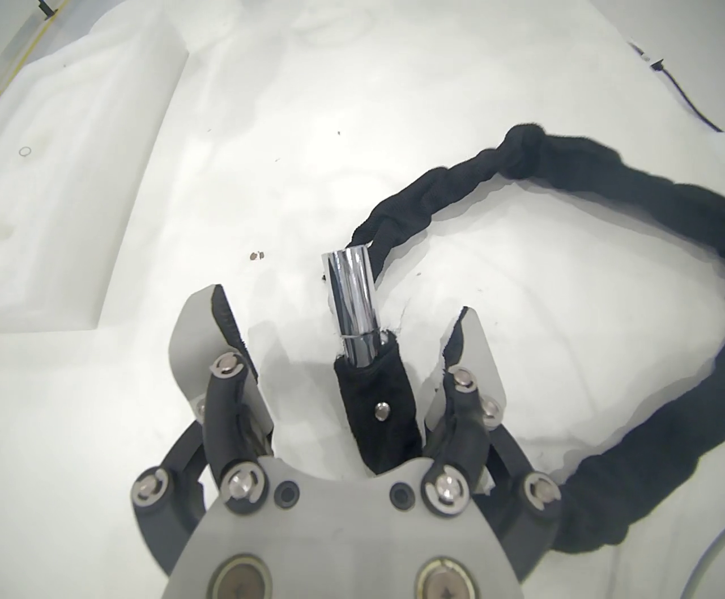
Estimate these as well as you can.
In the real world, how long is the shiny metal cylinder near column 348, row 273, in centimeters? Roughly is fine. ~5 centimeters
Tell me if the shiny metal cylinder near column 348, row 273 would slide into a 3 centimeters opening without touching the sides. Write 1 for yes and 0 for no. 1
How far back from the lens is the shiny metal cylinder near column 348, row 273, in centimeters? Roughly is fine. ~10 centimeters
